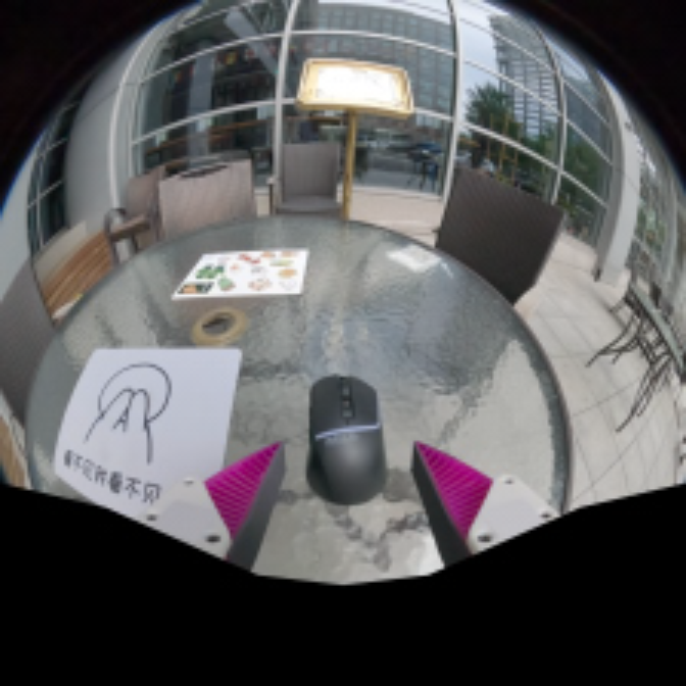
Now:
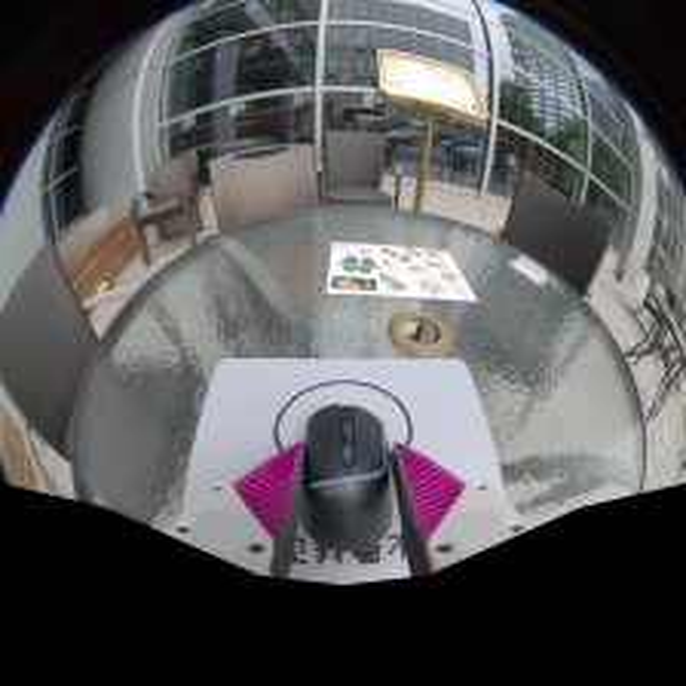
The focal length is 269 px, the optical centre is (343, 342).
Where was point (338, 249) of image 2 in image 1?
[204, 259]
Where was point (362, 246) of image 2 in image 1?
[226, 254]
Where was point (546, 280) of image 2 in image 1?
[432, 267]
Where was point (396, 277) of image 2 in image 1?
[232, 279]
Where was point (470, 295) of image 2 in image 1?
[297, 289]
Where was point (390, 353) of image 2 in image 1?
[184, 343]
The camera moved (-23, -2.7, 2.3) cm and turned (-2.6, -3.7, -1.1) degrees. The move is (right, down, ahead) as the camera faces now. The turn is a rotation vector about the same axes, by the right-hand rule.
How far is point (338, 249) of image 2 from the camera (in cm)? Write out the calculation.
Match in image 1: (204, 259)
Lens distortion: too large to triangulate
Depth by eye ≈ 44.3 cm
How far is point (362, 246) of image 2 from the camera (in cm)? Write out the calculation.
Match in image 1: (226, 254)
Lens distortion: too large to triangulate
Depth by eye ≈ 45.3 cm
